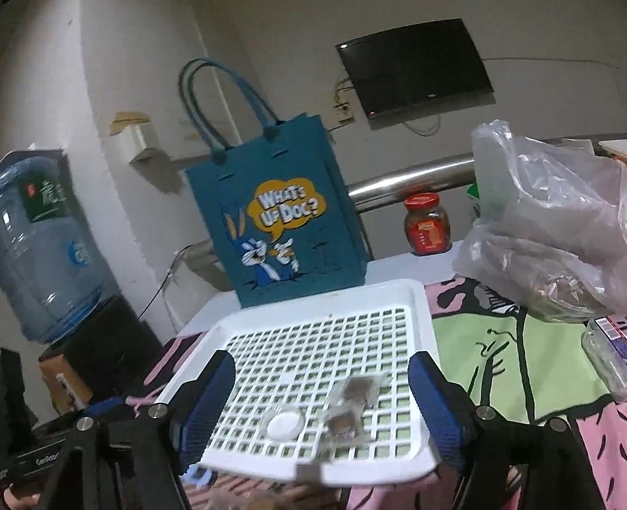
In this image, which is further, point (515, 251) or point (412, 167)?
point (412, 167)

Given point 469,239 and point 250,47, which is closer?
point 469,239

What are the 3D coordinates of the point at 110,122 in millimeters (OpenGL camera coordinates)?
(-477, 327, -477)

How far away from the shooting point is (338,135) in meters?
1.473

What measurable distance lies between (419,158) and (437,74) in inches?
20.01

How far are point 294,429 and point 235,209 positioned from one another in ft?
1.275

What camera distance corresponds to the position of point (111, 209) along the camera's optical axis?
50.4 cm

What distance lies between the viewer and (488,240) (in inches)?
11.52

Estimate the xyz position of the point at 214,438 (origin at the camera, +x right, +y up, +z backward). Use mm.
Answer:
(-101, -181, -222)

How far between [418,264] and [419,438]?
33.2 cm

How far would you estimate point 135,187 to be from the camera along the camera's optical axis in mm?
539

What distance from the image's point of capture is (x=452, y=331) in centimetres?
27.0

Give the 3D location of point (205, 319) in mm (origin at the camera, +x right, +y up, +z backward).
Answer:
(-230, -133, -552)

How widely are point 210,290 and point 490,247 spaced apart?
656 millimetres

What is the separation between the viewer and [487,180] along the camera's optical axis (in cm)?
27.4

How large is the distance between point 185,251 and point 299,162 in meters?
0.395

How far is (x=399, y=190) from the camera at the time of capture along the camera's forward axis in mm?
497

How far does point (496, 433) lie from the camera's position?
0.180 feet

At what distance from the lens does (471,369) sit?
21.0cm

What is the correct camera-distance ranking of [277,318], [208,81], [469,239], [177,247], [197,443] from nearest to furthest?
[197,443], [469,239], [277,318], [177,247], [208,81]

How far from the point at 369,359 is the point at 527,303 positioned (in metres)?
0.188

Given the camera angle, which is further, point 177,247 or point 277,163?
point 177,247

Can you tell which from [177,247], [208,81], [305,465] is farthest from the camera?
[208,81]
